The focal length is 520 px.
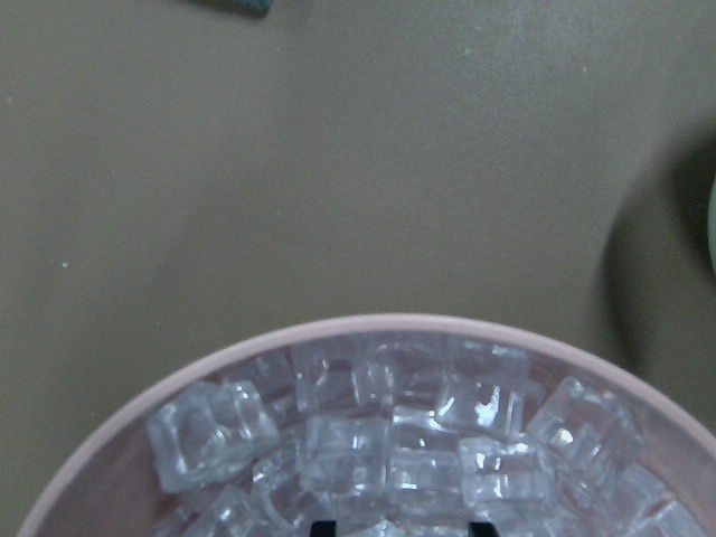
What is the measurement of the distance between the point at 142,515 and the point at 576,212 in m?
0.186

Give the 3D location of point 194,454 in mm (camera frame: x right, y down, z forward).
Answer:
(-46, 52, 143)

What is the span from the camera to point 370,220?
20.8cm

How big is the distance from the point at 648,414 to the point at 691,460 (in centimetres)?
1.5

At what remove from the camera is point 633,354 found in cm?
21.2

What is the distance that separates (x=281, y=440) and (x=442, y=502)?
5.0 cm

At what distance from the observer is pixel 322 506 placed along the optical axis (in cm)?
15.3

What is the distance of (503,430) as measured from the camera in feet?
0.487

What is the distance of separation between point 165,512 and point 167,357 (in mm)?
74

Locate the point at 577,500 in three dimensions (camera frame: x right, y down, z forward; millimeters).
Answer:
(64, 68, 151)

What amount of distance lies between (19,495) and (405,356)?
0.190 metres

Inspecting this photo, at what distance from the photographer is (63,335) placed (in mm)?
214

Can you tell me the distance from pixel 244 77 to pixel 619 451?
18.3 cm

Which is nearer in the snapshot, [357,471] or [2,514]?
[357,471]

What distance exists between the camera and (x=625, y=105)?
20.3 centimetres

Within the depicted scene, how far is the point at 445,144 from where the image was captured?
0.674 feet

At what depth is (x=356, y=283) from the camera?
8.30 inches

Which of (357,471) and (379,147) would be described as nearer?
(357,471)

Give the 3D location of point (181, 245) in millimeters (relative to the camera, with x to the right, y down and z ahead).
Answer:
(-72, -9, 210)

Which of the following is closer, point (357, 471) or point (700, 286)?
point (357, 471)

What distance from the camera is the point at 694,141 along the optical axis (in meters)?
0.204
